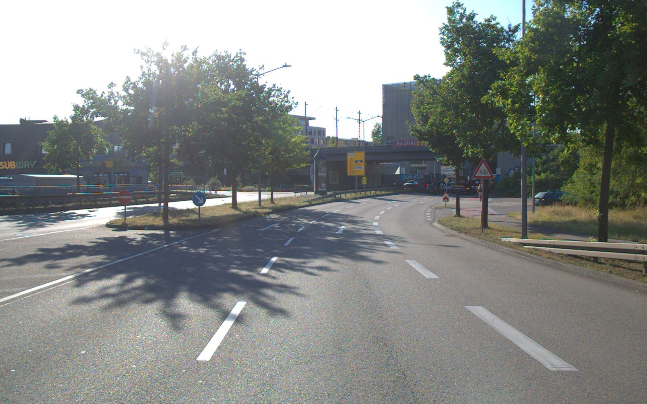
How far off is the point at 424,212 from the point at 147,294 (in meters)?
34.4

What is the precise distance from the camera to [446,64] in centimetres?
2336

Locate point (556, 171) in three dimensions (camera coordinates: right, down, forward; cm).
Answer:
(2843, -359, 7040)

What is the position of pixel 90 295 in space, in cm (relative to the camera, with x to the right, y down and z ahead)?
(-345, 131, 856)

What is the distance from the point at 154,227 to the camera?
2254 centimetres

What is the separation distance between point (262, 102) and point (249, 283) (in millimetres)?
26994

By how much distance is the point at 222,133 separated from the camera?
2428 cm

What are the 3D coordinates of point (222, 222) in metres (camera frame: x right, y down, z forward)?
(-4.32, 0.85, 24.73)

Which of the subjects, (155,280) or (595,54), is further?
(595,54)

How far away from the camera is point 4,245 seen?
15.3 m

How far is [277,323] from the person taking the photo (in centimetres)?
697

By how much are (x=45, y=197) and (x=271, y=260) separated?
2470 centimetres

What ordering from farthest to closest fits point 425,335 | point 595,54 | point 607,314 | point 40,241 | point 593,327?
point 40,241, point 595,54, point 607,314, point 593,327, point 425,335

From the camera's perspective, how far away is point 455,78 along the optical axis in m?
23.0

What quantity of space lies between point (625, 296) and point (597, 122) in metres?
5.28

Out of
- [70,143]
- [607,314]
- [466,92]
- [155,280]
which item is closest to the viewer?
[607,314]

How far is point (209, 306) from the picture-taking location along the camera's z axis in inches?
310

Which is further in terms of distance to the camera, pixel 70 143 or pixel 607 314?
pixel 70 143

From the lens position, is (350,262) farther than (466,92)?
No

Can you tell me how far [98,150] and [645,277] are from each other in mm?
36267

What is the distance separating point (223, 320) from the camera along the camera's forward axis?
7.00 m

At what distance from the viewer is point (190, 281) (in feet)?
33.0

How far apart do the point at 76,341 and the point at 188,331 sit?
3.85 feet
